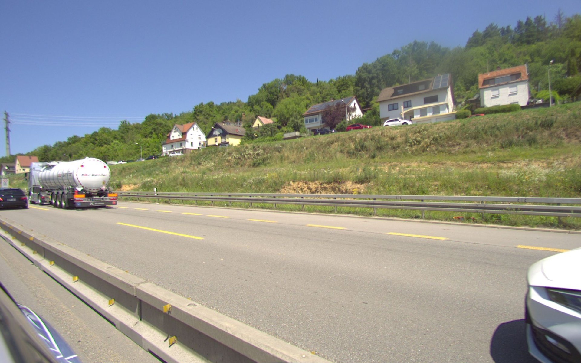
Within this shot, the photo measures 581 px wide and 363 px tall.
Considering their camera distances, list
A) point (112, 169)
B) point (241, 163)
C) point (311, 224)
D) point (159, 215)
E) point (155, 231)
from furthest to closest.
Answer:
point (241, 163) → point (112, 169) → point (159, 215) → point (311, 224) → point (155, 231)

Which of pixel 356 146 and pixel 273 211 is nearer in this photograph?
pixel 273 211

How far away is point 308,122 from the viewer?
72.8 meters

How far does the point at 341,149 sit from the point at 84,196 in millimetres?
30443

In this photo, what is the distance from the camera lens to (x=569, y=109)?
31167 mm

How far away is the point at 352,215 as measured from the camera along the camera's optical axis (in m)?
13.1

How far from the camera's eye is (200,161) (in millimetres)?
54357

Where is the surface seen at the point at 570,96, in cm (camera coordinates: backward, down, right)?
(-5848, -1573, 5503)

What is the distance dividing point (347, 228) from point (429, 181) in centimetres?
900

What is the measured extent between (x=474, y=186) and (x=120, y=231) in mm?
15531

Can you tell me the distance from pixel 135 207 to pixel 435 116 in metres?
48.9

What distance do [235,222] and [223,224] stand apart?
0.56 meters

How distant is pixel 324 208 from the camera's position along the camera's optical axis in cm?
1769

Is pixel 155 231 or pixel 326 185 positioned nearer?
pixel 155 231

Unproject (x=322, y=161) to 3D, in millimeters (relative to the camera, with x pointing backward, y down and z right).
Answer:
(-41182, -2553, 4990)

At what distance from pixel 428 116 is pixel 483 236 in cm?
5007

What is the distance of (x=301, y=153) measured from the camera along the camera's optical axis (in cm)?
4569

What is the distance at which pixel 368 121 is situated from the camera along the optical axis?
194ft

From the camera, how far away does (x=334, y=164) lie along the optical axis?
1488 inches

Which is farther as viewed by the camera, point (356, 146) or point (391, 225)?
point (356, 146)

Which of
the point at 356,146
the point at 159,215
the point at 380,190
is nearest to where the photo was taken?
the point at 159,215

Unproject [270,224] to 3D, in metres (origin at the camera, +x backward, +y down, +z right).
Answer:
(-11.44, 1.60, -0.59)

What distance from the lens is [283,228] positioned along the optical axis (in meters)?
9.95
